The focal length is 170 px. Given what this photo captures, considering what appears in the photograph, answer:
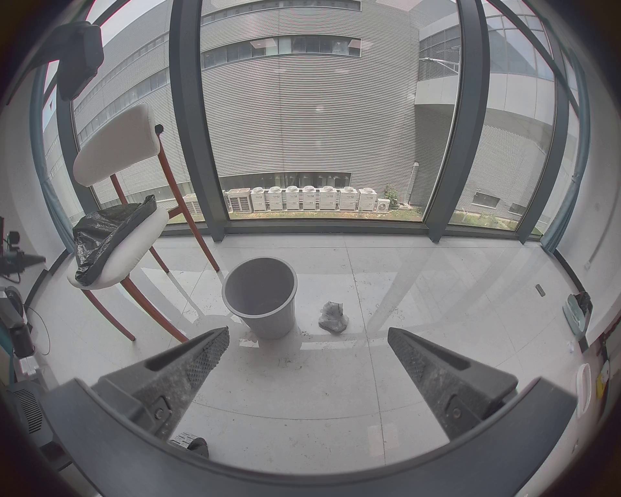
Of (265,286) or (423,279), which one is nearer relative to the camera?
(265,286)

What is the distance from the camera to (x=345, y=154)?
2.634 feet

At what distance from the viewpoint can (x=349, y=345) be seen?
1.751 ft

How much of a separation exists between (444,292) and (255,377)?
2.923ft

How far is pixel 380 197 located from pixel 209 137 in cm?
103.6

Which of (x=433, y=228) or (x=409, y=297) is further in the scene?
(x=433, y=228)

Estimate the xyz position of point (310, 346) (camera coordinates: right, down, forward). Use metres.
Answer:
(0.000, 0.335, 0.537)

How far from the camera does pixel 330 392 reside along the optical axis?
1.367ft

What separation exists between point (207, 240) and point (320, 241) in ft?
2.365

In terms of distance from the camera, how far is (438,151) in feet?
2.447

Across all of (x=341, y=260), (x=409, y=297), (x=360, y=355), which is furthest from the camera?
(x=341, y=260)

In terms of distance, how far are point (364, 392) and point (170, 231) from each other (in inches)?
55.84

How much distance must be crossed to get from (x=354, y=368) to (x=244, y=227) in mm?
919

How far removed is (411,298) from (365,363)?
0.364m

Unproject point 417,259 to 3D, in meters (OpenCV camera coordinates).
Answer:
(0.604, 0.059, 0.846)

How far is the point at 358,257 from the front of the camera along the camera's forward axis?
0.868 metres

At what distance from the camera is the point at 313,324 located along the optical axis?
0.600m

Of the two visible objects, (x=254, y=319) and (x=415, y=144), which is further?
(x=415, y=144)

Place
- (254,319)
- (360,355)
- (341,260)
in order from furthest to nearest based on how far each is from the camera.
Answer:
1. (341,260)
2. (360,355)
3. (254,319)

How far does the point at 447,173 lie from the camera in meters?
0.763

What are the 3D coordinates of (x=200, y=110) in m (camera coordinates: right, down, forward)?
(-0.531, -0.671, 0.574)

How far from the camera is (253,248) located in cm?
92.6

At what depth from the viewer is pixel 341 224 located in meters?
1.000
